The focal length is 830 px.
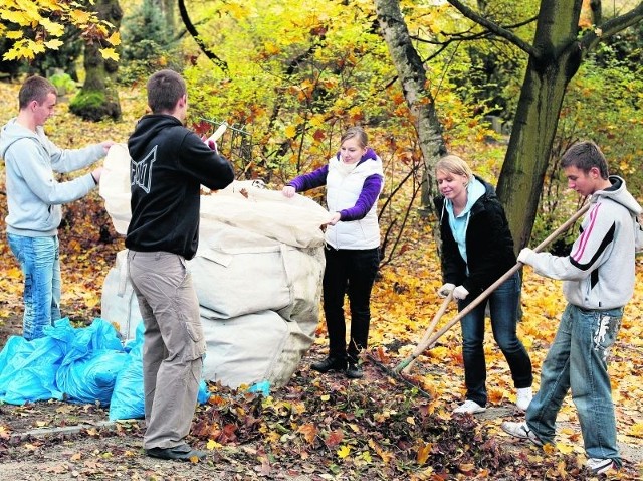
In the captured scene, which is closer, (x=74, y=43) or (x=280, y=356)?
(x=280, y=356)

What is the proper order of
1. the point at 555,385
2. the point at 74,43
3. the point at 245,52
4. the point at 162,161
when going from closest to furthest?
the point at 162,161 → the point at 555,385 → the point at 245,52 → the point at 74,43

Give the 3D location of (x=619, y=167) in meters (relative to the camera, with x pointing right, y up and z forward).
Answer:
(4.39, 1.07, 12.16)

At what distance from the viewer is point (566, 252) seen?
1258 centimetres

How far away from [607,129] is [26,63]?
56.6 ft

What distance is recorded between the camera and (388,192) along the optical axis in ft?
46.2

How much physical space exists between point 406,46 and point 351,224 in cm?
272

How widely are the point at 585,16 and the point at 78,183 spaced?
15189 mm

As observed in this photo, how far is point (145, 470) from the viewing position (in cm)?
385

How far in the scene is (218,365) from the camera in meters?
5.13

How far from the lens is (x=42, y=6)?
233 inches

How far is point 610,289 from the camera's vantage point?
4.38 meters

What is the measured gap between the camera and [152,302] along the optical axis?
3975 millimetres

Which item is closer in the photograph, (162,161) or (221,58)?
(162,161)

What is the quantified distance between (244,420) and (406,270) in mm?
6754

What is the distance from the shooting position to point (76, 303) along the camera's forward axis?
8.22m

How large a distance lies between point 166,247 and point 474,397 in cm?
259

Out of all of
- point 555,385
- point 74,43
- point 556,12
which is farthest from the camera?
point 74,43

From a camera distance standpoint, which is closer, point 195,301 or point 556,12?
point 195,301

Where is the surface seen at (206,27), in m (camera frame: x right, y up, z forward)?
(-3.28, 6.06, 23.55)

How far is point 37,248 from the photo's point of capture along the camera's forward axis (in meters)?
5.27

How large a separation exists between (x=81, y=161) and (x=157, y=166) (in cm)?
194

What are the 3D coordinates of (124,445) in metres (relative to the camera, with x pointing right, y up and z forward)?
(-1.00, -1.04, 4.18)
